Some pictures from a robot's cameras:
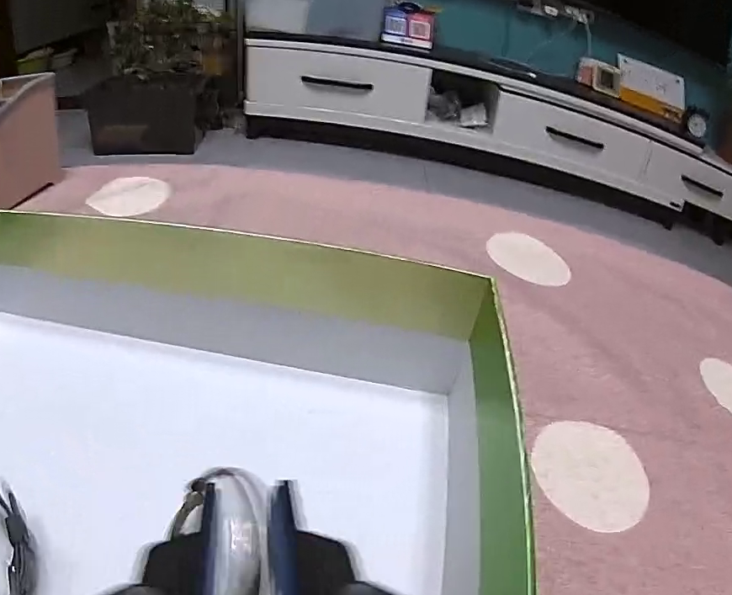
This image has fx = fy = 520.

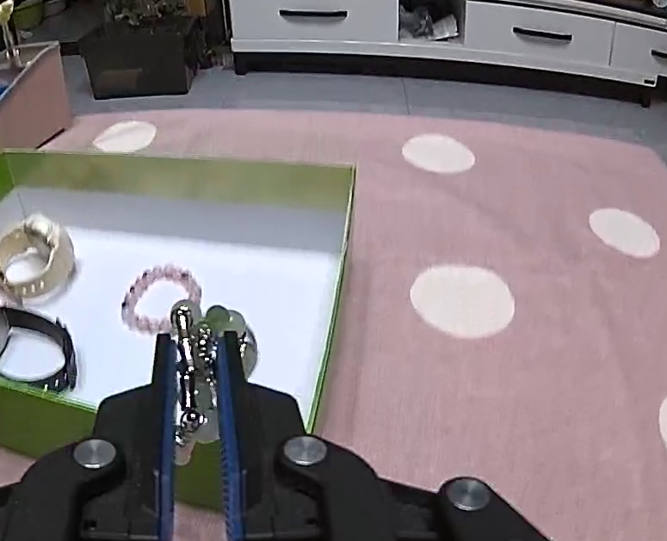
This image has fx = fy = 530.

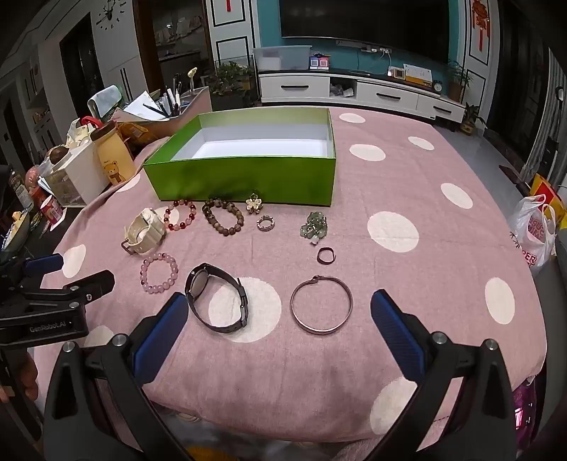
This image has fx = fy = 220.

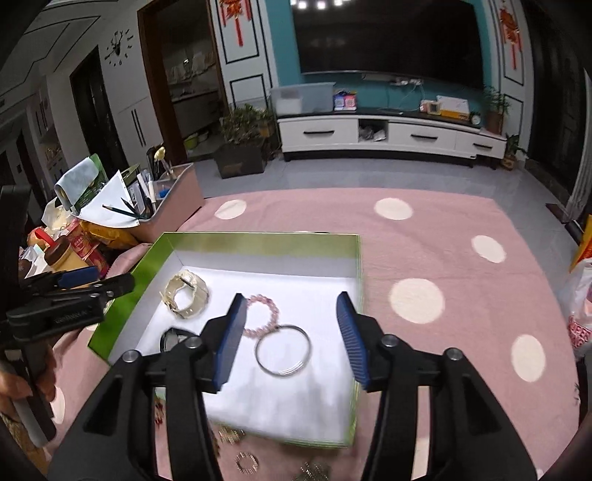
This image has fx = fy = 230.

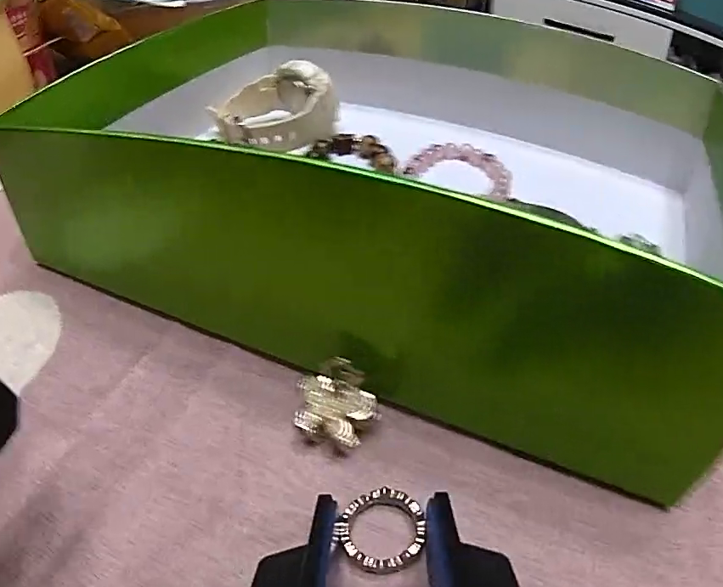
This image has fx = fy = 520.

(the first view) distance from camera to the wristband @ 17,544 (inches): 5.4
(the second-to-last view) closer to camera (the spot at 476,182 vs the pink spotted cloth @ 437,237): pink spotted cloth @ 437,237
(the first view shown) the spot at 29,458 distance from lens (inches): 7.2
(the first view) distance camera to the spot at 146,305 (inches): 9.5
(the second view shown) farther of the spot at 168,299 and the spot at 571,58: spot at 571,58
